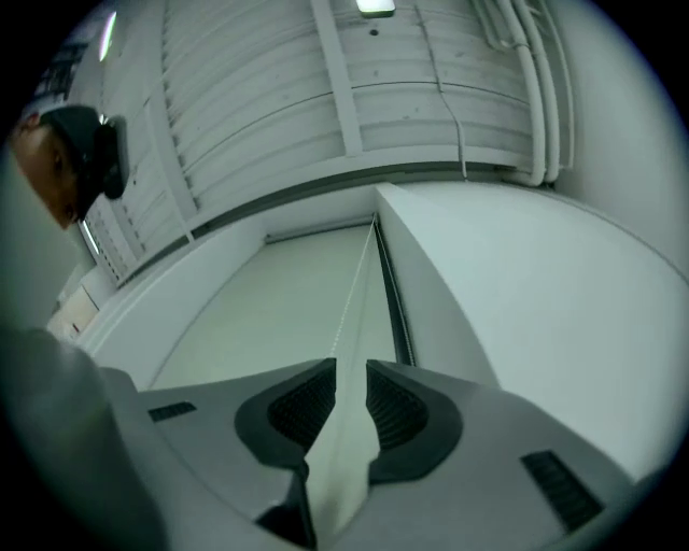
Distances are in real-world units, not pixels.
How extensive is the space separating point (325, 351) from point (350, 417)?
14.7 centimetres

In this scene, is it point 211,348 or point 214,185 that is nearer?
point 211,348

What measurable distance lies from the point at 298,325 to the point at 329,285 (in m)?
0.171

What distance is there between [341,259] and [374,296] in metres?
0.260

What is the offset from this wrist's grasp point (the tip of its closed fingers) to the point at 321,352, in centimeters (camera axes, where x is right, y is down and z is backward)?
(-5.1, 11.3, -23.7)

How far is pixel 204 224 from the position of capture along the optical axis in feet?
4.163

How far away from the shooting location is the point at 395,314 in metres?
0.390

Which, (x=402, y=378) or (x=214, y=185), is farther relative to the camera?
(x=214, y=185)

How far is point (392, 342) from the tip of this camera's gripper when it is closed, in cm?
26.2

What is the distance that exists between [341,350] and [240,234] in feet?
2.902

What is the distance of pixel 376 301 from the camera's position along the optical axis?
0.439m

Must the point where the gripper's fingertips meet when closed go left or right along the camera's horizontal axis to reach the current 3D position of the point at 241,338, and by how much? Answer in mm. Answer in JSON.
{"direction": "left", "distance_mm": 304}

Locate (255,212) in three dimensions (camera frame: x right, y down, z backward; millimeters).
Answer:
(-773, -554, -1216)

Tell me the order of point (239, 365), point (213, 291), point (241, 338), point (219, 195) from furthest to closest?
point (219, 195) > point (213, 291) > point (241, 338) > point (239, 365)

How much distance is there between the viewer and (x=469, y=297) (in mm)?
107

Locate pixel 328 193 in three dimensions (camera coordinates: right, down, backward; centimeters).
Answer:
(-11.2, -51.5, -91.8)

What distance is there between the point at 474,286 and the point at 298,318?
42.3 cm

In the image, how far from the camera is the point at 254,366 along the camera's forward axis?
33.4 cm

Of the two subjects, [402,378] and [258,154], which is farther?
[258,154]

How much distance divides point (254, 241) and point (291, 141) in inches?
30.56

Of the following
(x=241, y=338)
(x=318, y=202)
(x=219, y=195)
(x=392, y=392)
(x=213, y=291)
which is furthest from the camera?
(x=219, y=195)

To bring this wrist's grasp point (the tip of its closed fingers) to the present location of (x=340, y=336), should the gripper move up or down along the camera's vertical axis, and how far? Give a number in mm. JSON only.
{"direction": "down", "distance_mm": 85}

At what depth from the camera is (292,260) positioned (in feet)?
2.456

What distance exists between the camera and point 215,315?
20.69 inches

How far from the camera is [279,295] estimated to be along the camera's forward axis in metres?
0.548

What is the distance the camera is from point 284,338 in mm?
393

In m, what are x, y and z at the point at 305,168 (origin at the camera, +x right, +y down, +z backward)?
(-0.269, -0.700, -0.908)
